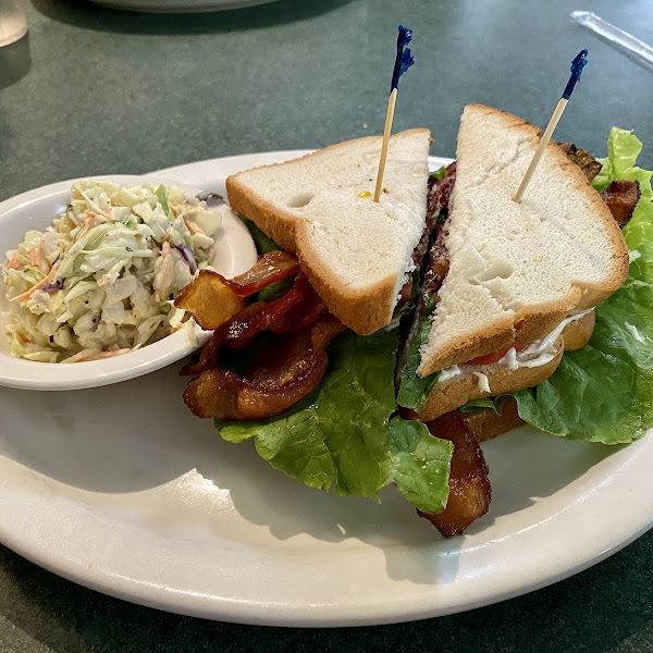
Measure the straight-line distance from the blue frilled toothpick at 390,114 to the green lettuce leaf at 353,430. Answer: about 116 mm
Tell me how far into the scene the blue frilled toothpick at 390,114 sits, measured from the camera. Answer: about 337 mm
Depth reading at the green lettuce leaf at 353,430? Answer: about 323 mm
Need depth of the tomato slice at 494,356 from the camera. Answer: about 329 mm
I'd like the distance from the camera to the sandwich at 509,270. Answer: about 341 mm
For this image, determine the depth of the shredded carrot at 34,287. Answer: about 346 mm
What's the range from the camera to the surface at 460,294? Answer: about 334 mm
